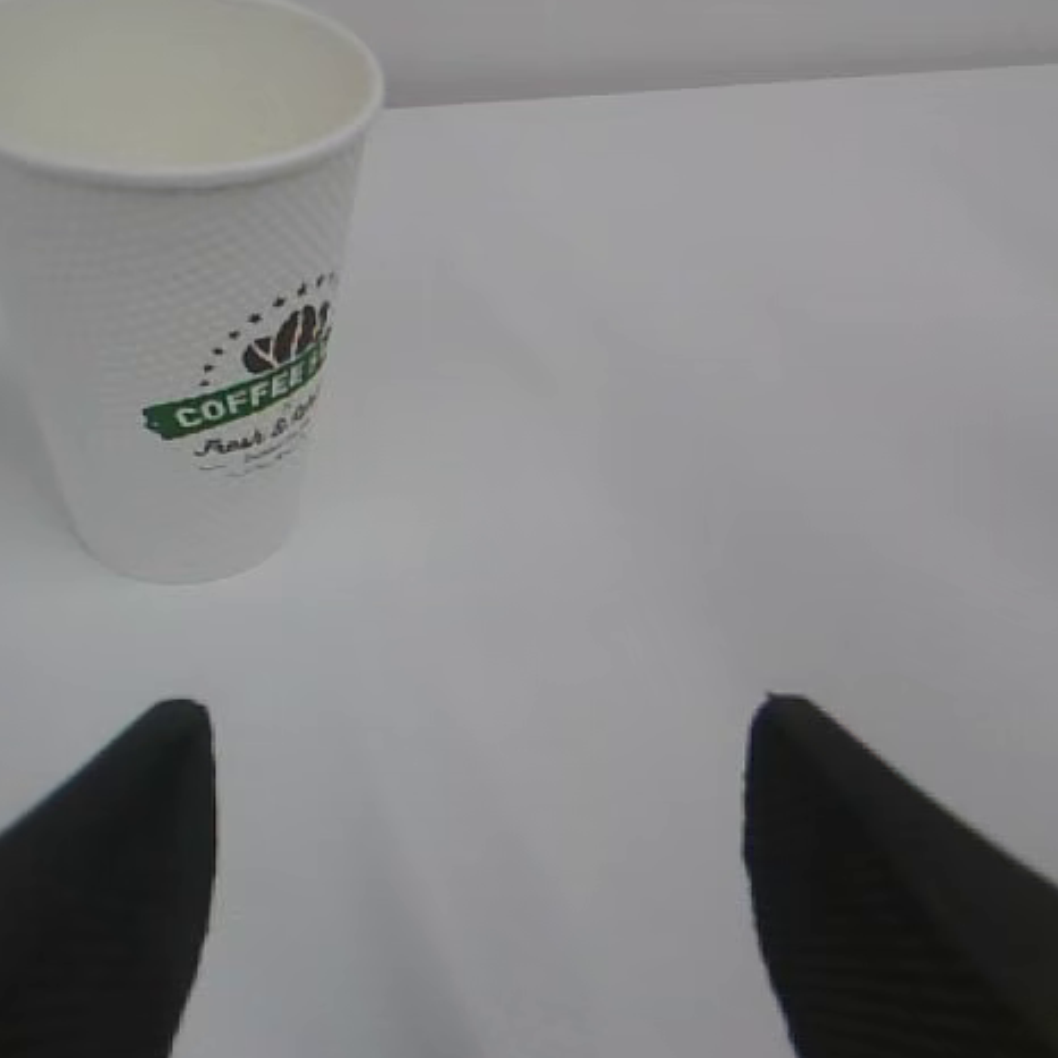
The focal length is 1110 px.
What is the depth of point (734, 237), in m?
0.43
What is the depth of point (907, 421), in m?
0.35
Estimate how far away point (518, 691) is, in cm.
25.6
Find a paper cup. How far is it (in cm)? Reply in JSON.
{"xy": [153, 137], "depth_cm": 25.6}
